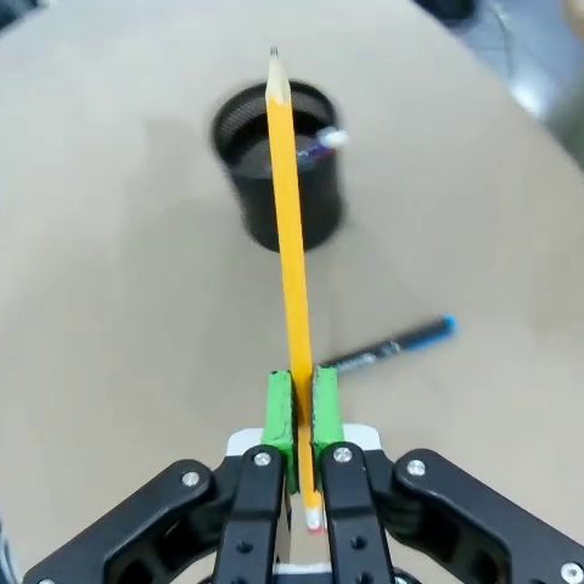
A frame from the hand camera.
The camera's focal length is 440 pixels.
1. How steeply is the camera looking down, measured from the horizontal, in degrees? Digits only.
68
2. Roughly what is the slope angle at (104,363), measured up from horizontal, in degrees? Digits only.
0
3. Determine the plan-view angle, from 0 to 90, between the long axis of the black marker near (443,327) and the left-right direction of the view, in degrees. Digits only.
18
